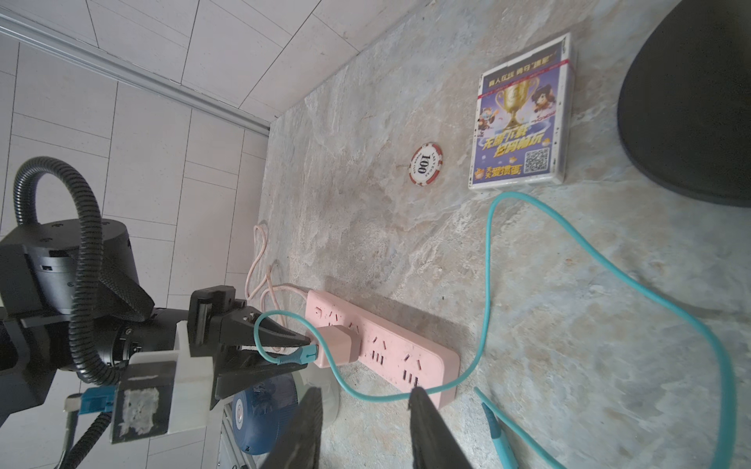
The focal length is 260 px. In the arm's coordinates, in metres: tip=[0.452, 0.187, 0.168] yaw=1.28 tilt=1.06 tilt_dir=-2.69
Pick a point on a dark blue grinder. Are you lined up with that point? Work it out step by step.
Dark blue grinder: at (260, 410)
Where the gripper would land if lowered straight down: (526, 359)
Offset right in the image: about -0.231 m
Offset up in the image: about -0.066 m
Image right, in the arm's axes = (cos(yaw), sin(yaw)) = (cos(1.28), sin(1.28)) = (0.287, 0.958)
Image up, in the arm's axes = (-sin(yaw), cos(yaw)) = (-0.958, 0.287)
Move = offset right * image right + offset up * image up = -0.231 * (0.287, 0.958) + (-0.066) * (-0.958, 0.287) = (-0.003, -0.240) m
Target = tip + move = (0.452, 0.187) + (-0.003, -0.240) = (0.449, -0.053) m
Length of the move = sqrt((-0.003)^2 + (-0.240)^2) = 0.240 m
Lined up (within 0.02 m)? 0.240 >= 0.02, so no
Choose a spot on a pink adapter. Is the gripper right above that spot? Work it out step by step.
Pink adapter: at (337, 345)
Where the gripper would land if lowered straight down: (526, 359)
Offset right in the image: about -0.152 m
Offset up in the image: about -0.001 m
Image right, in the arm's axes = (cos(yaw), sin(yaw)) = (cos(1.28), sin(1.28)) = (0.287, 0.958)
Image up, in the arm's axes = (-sin(yaw), cos(yaw)) = (-0.958, 0.287)
Move = offset right * image right + offset up * image up = -0.152 * (0.287, 0.958) + (-0.001) * (-0.958, 0.287) = (-0.043, -0.146) m
Target = tip + move = (0.452, 0.187) + (-0.043, -0.146) = (0.409, 0.041) m
Length of the move = sqrt((-0.043)^2 + (-0.146)^2) = 0.152 m
Lined up (within 0.02 m)? 0.152 >= 0.02, so no
